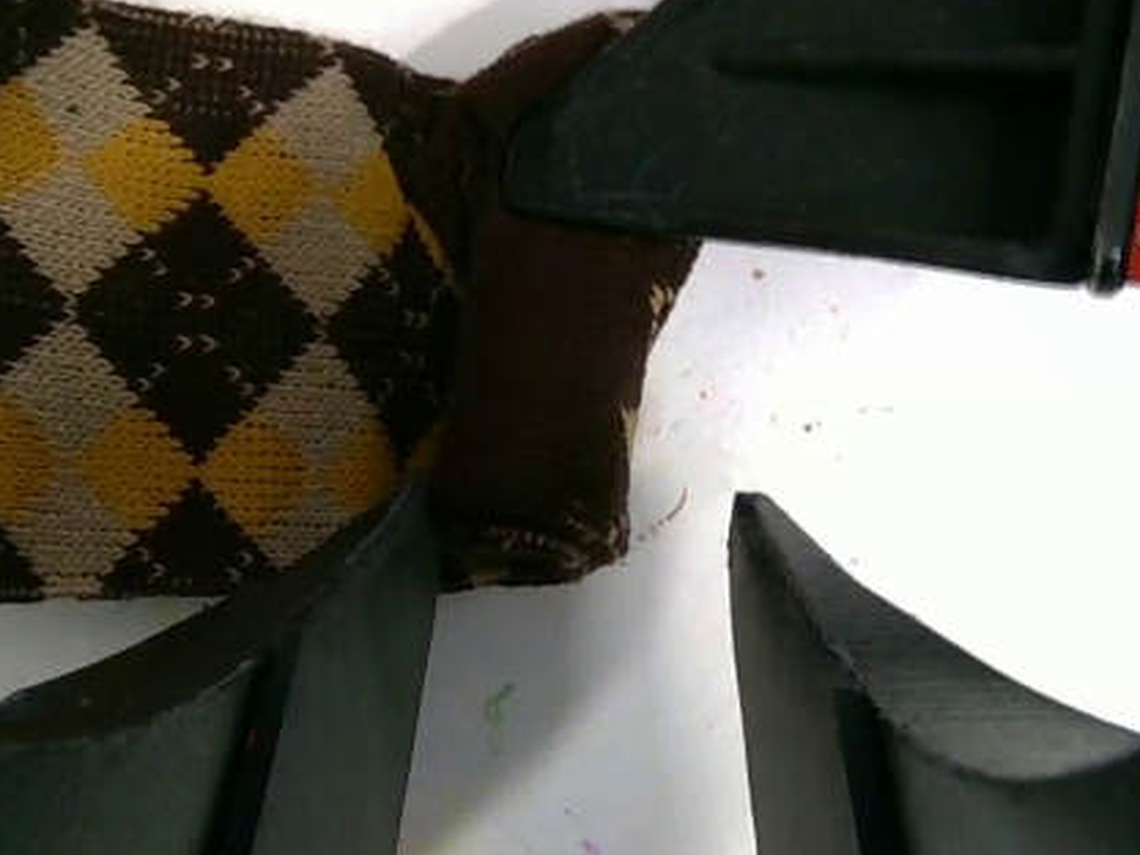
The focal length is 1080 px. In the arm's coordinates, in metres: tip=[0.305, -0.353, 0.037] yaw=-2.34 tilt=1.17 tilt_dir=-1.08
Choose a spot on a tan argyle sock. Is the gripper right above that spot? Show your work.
Tan argyle sock: pixel (132, 289)
Going straight down, the gripper lands at: (583, 512)
Gap right in the picture ~ -0.060 m
Gap up in the picture ~ 0.023 m
Picture right, in the arm's axes = (cos(yaw), sin(yaw)) = (cos(-2.34), sin(-2.34)) = (-0.696, -0.718)
Picture up, in the arm's axes = (-sin(yaw), cos(yaw)) = (0.718, -0.696)
Move = gap right * picture right + gap up * picture up = -0.060 * (-0.696, -0.718) + 0.023 * (0.718, -0.696) = (0.058, 0.027) m
Target = tip + move = (0.305, -0.353) + (0.058, 0.027) = (0.363, -0.326) m
Distance to move = sqrt(0.058**2 + 0.027**2) = 0.064 m
Lined up (within 0.02 m)? 0.064 >= 0.02, so no
